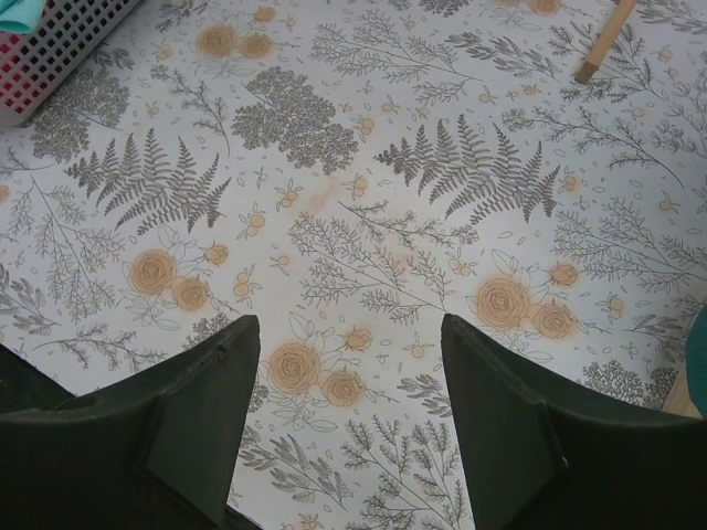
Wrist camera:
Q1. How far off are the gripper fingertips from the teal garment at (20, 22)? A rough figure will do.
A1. 13 inches.

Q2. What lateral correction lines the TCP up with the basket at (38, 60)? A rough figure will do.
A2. Left 11 inches.

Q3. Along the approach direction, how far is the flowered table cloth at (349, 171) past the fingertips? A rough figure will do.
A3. 9 inches.

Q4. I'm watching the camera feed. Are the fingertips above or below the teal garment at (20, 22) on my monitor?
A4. Below.

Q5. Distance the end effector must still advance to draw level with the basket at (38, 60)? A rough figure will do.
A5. 12 inches.

